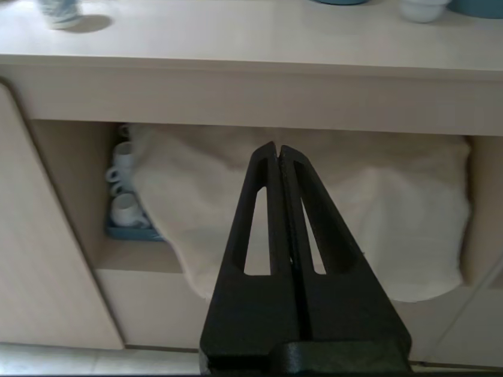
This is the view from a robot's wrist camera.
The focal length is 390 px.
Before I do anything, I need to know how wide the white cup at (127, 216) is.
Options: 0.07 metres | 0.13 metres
0.07 metres
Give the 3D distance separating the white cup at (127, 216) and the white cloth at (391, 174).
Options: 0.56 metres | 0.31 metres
0.56 metres
